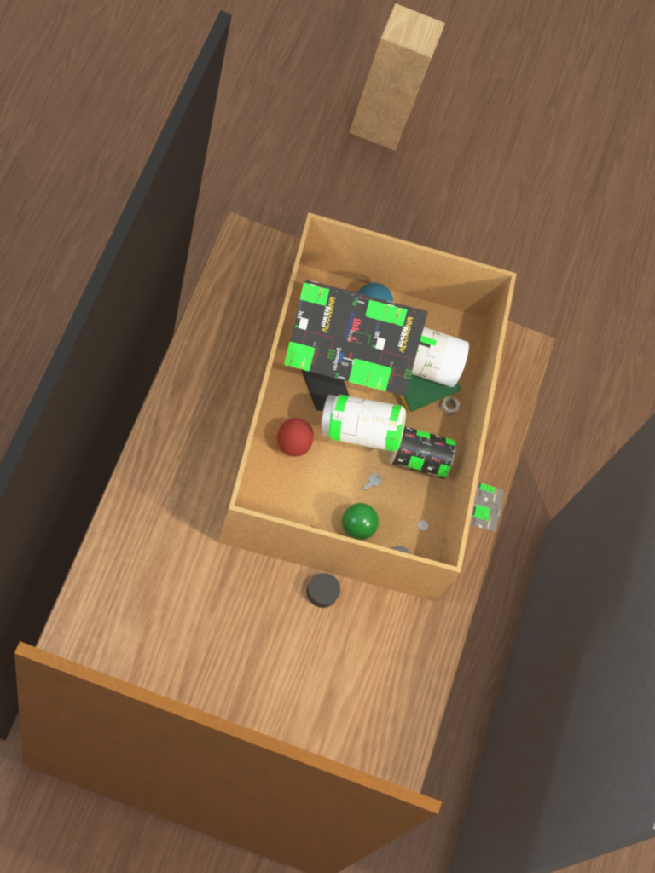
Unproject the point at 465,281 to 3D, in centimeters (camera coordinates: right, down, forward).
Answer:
(25.9, -29.1, 264.0)

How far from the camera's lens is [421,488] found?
2569mm

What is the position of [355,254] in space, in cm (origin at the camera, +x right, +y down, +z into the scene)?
(5.2, -34.2, 263.8)

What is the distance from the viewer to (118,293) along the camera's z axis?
221.0cm

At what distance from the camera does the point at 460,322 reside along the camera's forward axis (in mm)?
2724

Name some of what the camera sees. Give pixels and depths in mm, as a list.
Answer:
- can [425, 453]: 2520 mm
- cap [323, 590]: 2436 mm

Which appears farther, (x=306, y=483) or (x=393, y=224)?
(x=393, y=224)

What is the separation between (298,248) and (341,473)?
41.4 cm

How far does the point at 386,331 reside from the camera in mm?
2466

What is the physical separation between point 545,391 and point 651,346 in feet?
1.140

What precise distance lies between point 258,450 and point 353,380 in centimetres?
21.6

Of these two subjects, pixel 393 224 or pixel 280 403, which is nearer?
pixel 280 403

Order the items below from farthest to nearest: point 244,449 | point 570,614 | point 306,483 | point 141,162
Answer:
point 141,162, point 570,614, point 306,483, point 244,449

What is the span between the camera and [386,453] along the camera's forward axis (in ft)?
8.480

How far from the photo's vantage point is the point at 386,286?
2.713m

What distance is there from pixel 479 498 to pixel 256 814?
74.5 centimetres

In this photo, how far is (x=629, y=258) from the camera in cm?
388.0

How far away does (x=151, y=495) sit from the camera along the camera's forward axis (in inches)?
97.29
